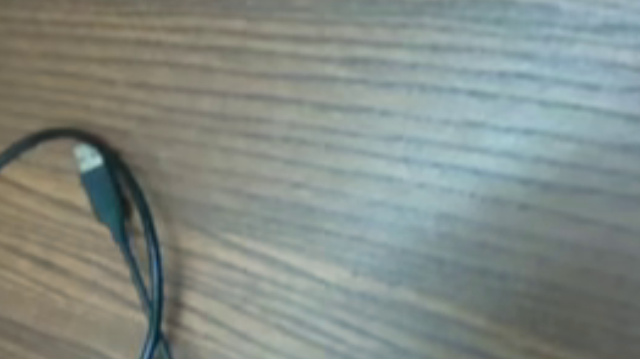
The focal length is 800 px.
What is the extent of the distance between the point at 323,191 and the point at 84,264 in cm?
12.1

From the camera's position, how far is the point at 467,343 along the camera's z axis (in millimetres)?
317

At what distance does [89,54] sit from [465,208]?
183 millimetres

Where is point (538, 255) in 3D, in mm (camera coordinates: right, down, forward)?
(82, 29, 310)

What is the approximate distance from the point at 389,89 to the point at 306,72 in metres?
0.036

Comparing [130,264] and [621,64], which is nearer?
[621,64]

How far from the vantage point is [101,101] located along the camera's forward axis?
0.359 metres

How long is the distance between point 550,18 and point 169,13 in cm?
15.9

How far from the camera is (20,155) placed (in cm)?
37.1

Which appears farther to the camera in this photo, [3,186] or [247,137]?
[3,186]

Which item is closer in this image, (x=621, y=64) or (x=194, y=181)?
(x=621, y=64)

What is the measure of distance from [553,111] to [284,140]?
10.7 centimetres

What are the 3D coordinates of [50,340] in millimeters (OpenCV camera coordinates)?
(-130, 77, 368)

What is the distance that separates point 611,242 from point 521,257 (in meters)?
0.032

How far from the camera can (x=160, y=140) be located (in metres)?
0.351

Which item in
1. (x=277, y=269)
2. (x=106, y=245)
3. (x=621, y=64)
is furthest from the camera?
(x=106, y=245)

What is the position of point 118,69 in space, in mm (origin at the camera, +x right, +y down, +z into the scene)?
(-93, -50, 356)

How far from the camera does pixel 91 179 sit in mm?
351

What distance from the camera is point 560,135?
30.8 centimetres

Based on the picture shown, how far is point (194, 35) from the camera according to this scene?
1.137ft

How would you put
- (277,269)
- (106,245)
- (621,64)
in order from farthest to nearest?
(106,245), (277,269), (621,64)

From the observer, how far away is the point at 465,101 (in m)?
0.317

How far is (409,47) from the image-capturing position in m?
0.322
